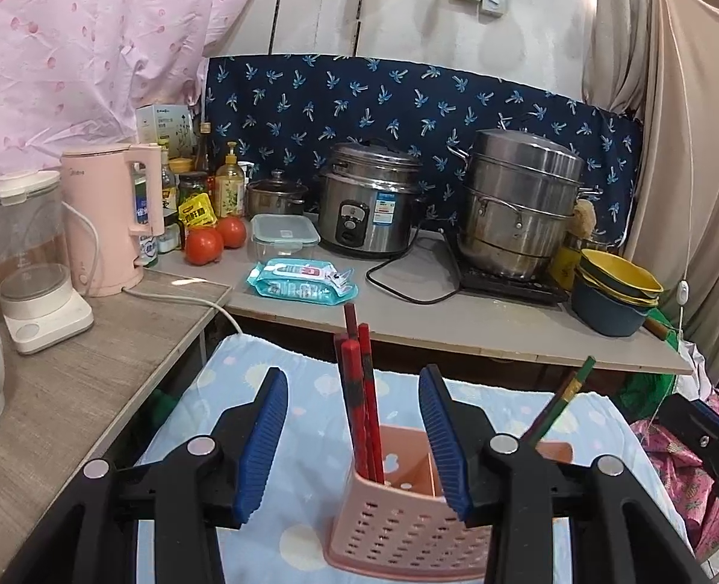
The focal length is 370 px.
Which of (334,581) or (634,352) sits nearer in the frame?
(334,581)

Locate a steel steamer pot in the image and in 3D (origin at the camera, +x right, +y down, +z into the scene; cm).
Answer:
(519, 212), at (34.3, -16.6, 72.5)

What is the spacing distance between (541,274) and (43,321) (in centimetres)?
100.4

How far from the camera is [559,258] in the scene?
926 millimetres

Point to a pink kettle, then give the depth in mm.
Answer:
(104,218), 474 mm

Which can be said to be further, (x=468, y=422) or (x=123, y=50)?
(x=123, y=50)

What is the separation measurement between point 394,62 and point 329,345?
829 millimetres

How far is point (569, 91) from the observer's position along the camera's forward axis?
1003 millimetres

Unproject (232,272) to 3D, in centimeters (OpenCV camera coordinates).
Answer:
(-26.5, -4.0, 73.9)

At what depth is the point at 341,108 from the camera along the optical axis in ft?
3.322

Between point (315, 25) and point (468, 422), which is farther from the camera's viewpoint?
point (315, 25)

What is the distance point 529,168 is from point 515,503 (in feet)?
2.532

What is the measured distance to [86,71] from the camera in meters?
0.491

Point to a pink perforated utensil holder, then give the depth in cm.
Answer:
[399,537], 23.7 cm

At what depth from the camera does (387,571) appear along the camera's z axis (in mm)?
264

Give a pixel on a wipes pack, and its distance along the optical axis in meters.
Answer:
(300, 282), 0.667 meters

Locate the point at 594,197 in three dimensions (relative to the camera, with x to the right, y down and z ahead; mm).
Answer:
(742, -288, 969)

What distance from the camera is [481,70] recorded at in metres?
1.011

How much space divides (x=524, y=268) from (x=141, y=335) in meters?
0.779

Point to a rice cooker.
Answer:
(372,206)

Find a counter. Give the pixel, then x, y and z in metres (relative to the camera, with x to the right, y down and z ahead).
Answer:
(471, 321), at (0.219, 0.058, 0.700)

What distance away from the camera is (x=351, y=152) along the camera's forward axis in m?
0.821

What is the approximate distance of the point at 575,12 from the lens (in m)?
0.864
